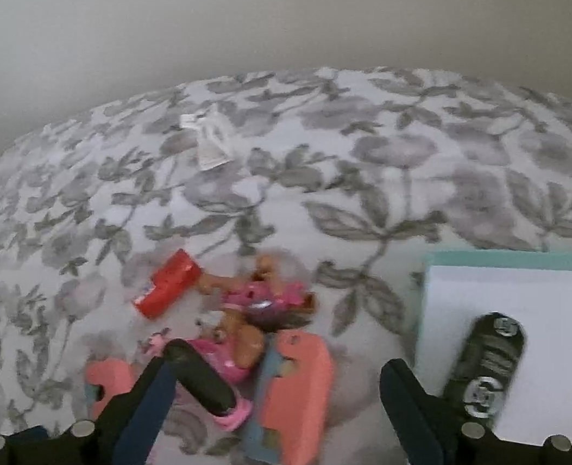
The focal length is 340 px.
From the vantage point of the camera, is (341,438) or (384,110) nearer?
(341,438)

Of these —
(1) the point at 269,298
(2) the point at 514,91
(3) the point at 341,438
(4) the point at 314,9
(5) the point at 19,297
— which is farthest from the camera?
(4) the point at 314,9

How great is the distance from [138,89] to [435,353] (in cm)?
56.8

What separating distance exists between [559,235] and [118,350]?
0.329 m

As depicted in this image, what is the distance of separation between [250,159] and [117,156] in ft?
0.630

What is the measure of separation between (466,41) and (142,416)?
462 mm

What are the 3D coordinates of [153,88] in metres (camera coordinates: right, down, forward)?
(-0.217, -0.247, 0.493)

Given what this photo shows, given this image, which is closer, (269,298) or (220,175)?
(269,298)

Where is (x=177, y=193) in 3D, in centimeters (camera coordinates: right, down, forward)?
(-9.6, -3.6, 28.8)

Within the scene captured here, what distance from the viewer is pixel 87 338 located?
8.57 inches

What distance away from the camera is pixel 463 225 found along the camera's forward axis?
20.4 centimetres

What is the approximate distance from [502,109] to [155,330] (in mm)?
369

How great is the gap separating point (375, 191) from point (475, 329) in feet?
0.403

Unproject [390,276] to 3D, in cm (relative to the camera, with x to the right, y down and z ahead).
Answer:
(6.4, 2.6, 19.6)

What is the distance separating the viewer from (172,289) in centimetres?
20.9

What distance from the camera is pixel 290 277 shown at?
0.694 ft

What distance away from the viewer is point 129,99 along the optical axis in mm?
478

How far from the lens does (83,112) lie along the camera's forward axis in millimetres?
525

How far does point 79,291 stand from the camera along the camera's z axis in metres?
0.248

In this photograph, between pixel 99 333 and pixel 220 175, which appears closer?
pixel 99 333

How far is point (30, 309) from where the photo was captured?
25.1 centimetres

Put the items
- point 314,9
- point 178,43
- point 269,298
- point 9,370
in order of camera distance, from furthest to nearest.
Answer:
point 178,43, point 314,9, point 9,370, point 269,298

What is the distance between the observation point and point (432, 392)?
14.7 centimetres
